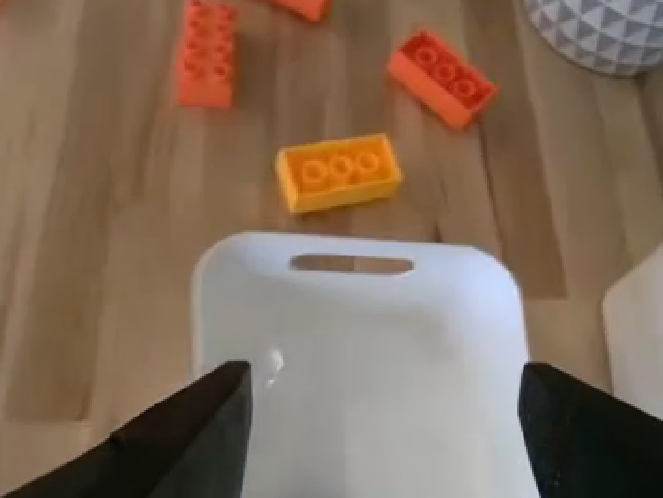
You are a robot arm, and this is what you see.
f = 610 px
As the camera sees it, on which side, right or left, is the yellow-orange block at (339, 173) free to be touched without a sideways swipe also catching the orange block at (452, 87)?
left

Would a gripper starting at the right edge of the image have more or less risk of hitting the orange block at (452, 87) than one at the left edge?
more

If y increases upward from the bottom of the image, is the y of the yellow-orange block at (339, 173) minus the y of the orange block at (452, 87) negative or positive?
negative

